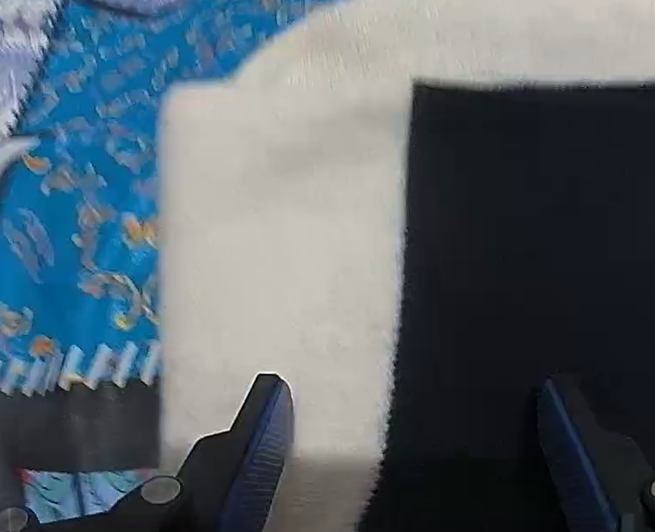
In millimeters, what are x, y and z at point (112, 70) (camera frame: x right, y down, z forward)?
(-127, -109, 280)

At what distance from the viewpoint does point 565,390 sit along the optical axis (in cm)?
9.8

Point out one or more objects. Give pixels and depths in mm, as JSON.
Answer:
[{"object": "cream-and-navy sweater", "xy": [501, 256], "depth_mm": 133}]

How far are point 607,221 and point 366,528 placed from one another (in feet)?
0.326

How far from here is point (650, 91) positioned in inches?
6.07

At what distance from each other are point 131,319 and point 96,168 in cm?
7.6

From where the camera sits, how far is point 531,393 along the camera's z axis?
0.374 ft

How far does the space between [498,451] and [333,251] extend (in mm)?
65

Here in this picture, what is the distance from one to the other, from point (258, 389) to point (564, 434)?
0.062m

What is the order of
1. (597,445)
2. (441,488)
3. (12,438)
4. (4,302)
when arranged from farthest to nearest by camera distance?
(4,302)
(12,438)
(441,488)
(597,445)

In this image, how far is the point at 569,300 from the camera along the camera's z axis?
0.123m

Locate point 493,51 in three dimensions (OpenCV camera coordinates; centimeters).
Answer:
(5.4, -7.2, 16.5)

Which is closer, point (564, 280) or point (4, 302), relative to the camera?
point (564, 280)

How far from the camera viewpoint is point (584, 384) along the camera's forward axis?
111 mm

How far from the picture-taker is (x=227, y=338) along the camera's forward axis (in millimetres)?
134

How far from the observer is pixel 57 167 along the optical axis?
0.703 feet

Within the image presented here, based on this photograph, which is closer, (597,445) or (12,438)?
(597,445)

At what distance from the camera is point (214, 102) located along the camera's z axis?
0.161 m
